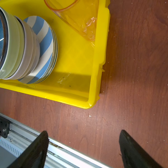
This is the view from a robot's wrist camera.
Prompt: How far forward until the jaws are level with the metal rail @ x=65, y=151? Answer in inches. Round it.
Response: approx. 5 inches

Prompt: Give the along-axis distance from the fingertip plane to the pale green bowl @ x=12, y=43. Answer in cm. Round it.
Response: approx. 14 centimetres

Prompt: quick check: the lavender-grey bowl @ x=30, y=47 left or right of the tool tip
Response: left

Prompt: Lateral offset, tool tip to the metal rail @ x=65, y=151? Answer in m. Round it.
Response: 0.06 metres to the left

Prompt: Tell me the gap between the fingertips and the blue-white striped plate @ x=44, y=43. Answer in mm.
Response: approx. 270 millimetres

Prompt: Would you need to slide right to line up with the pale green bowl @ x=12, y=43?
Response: no

